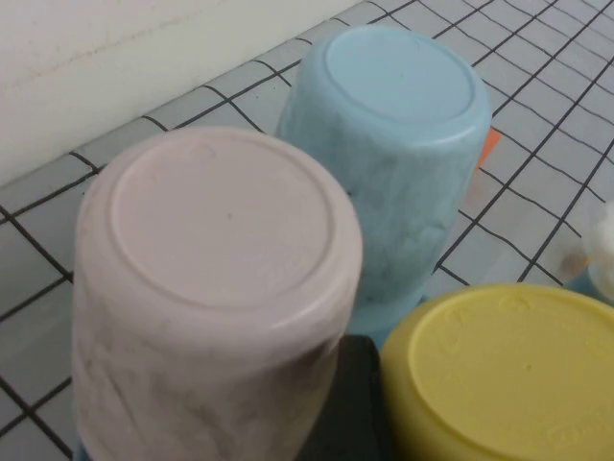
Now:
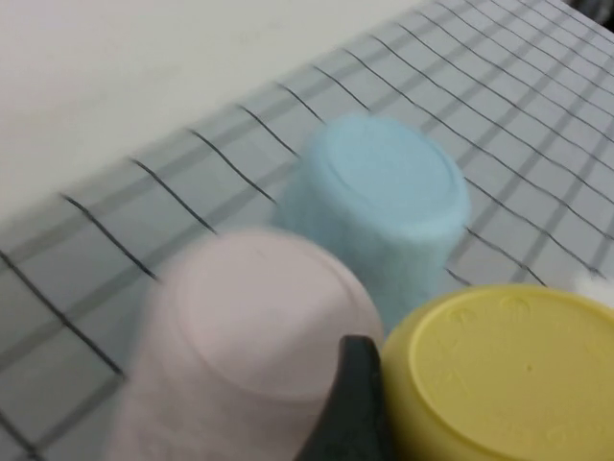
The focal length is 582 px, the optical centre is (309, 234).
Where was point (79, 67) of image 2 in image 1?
[81, 12]
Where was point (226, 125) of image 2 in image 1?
[242, 78]
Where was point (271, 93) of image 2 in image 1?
[288, 44]
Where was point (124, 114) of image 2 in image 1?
[132, 65]
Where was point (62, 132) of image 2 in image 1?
[68, 83]
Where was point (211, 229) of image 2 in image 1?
hidden
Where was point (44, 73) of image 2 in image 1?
[45, 18]
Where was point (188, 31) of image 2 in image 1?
out of view
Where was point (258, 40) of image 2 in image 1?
out of view
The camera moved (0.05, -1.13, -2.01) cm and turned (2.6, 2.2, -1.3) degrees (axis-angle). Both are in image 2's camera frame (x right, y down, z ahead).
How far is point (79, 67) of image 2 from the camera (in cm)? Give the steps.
In image 1: (81, 12)
Lens distortion: small
Without the rotation = (81, 12) rotated by (-2.6, -2.2, 1.3) degrees = (64, 33)
Disparity in y = 33 − 67 = -34 px
Pixels from centre = 33 − 234 = -201 px
Depth = (focal length × move down − pixels from centre × move ahead) / disparity = (582 × (-1.13) − (-201) × (-2.01)) / (-34) = (-657.66 − 404.01) / (-34) = -1061.67 / (-34) = 31.2 cm
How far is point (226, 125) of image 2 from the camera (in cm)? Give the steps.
In image 1: (242, 78)
Lens distortion: small
Without the rotation = (242, 78) rotated by (-2.6, -2.2, 1.3) degrees = (223, 104)
Disparity in y = 104 − 125 = -21 px
Pixels from centre = 104 − 234 = -130 px
Depth = (focal length × move down − pixels from centre × move ahead) / disparity = (582 × (-1.13) − (-130) × (-2.01)) / (-21) = (-657.66 − 261.3) / (-21) = -918.96 / (-21) = 43.8 cm
